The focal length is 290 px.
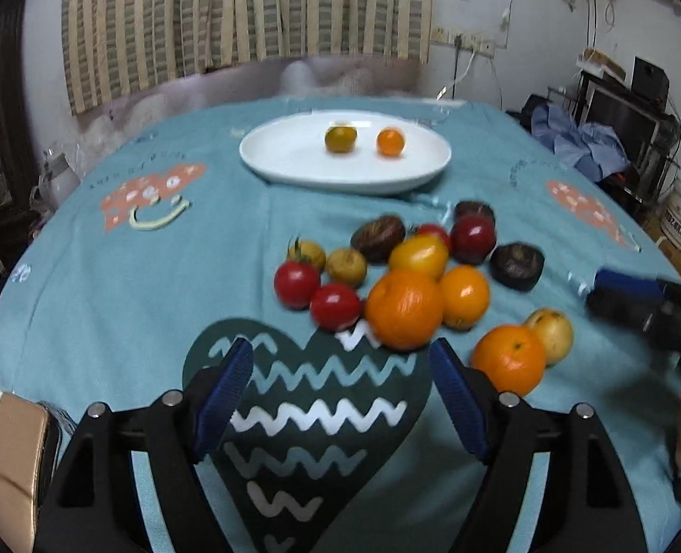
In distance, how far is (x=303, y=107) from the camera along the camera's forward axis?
0.525 m

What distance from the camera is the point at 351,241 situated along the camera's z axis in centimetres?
20.9

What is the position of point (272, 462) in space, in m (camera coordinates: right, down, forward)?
(-0.032, 0.089, 0.114)

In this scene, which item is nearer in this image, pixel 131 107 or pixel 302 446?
pixel 302 446

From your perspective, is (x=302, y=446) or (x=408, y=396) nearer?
(x=302, y=446)

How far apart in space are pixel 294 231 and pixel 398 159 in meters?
0.191

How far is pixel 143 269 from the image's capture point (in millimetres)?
196

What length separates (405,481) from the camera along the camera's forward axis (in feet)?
0.347

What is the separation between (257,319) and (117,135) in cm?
129.7

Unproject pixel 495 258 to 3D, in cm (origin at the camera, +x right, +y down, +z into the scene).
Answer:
(11.7, -1.3, 19.4)

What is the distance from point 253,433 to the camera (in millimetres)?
123

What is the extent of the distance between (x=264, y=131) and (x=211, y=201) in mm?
156

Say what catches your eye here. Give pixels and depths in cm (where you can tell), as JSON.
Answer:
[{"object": "white oval plate", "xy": [289, 156], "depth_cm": 34.0}, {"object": "greenish fruit", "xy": [340, 139], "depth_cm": 32.8}, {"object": "brown box", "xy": [12, 460]}, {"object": "striped curtain", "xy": [246, 15]}, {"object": "teal cloth", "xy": [129, 296], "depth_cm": 17.7}]

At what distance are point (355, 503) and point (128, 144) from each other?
66.7 centimetres

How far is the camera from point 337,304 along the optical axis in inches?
6.37

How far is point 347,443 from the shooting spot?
0.398ft

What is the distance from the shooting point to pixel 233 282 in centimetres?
19.4

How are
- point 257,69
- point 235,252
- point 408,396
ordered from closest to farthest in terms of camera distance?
point 408,396
point 235,252
point 257,69
